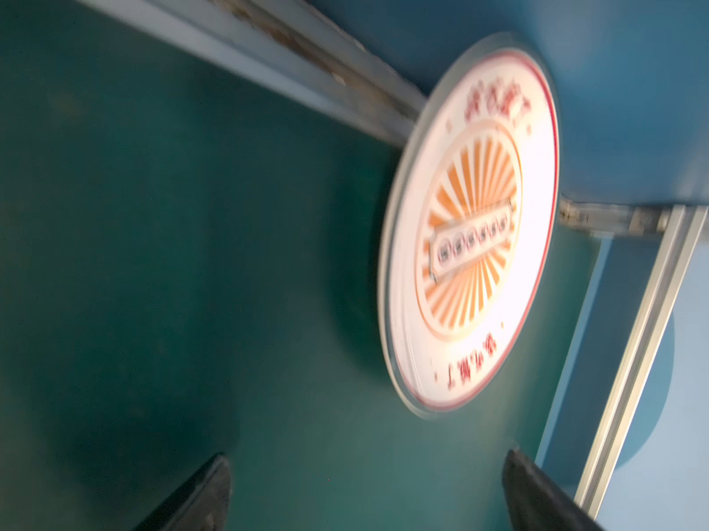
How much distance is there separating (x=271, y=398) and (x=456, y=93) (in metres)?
0.124

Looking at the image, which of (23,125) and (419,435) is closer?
(23,125)

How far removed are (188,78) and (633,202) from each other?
45.0 cm

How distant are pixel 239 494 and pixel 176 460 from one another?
31mm

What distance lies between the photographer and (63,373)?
0.072m

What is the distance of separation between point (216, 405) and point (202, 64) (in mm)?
92

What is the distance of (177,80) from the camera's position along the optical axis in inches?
3.04

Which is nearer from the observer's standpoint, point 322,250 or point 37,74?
point 37,74

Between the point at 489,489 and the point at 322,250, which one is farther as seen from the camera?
the point at 489,489

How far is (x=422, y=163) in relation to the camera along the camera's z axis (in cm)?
10.6

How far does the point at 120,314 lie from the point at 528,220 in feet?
0.702

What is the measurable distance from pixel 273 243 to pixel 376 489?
0.155 meters

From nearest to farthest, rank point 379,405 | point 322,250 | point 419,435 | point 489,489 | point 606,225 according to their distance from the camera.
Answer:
1. point 322,250
2. point 379,405
3. point 419,435
4. point 489,489
5. point 606,225

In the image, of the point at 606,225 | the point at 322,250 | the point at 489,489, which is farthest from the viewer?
the point at 606,225

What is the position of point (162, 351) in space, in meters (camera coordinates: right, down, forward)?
(-0.054, 0.023, 0.085)

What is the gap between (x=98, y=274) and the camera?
0.240ft

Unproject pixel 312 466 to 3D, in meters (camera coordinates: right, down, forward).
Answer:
(-0.019, 0.086, 0.131)

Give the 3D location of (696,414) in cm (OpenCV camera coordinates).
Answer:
(41.3, 16.7, 32.6)

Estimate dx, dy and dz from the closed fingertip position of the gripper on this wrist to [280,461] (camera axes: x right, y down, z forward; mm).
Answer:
(-35, 18, 27)

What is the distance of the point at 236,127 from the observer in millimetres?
87

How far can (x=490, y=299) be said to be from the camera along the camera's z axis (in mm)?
187

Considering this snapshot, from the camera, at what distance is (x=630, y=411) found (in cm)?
34.4

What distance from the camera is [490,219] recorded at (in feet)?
0.550

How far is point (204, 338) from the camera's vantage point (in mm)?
92

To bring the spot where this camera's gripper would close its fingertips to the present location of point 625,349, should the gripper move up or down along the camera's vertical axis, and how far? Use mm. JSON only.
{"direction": "down", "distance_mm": 42}

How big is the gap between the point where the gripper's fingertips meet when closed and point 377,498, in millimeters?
112

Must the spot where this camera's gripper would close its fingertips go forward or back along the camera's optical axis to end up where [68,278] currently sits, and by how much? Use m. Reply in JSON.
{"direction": "back", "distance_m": 0.021}
